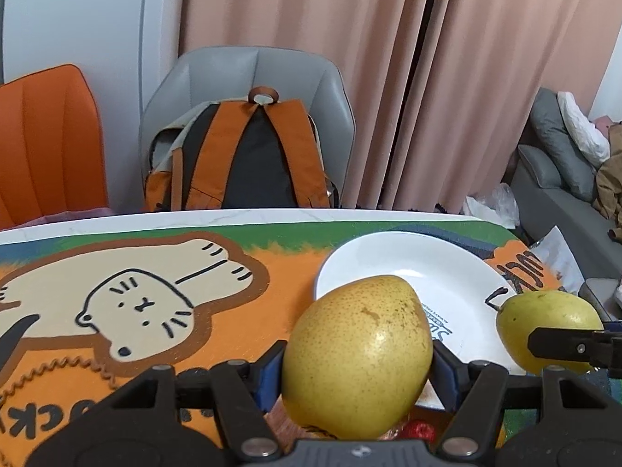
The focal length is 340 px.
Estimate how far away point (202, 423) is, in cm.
20.9
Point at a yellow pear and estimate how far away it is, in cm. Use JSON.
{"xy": [359, 356], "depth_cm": 11.1}
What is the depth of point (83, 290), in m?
0.26
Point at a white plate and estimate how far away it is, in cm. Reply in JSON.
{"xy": [424, 262], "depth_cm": 36.8}
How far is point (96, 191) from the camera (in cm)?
68.4
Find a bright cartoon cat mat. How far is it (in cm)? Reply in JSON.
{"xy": [133, 308], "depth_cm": 26.7}
